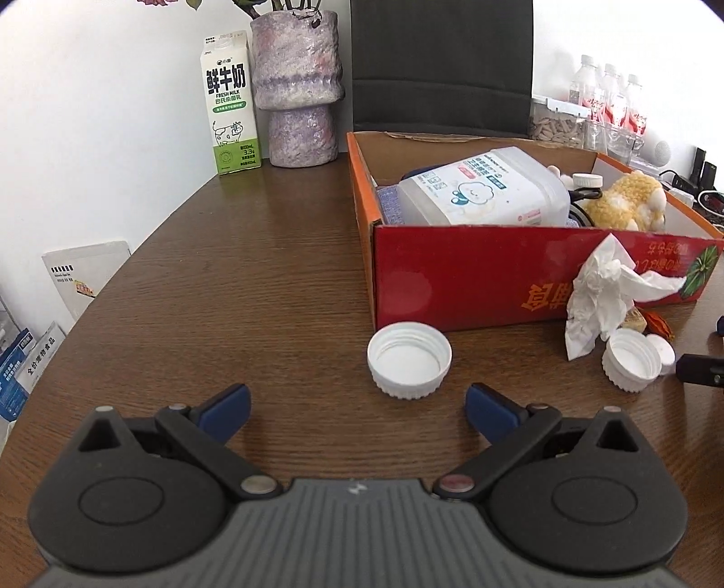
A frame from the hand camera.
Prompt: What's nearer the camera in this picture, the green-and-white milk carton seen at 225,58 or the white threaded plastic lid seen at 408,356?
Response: The white threaded plastic lid

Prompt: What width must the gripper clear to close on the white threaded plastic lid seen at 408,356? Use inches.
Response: Approximately 1.6 in

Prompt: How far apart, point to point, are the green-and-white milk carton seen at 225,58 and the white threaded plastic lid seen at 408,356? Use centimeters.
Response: Approximately 49.0 cm

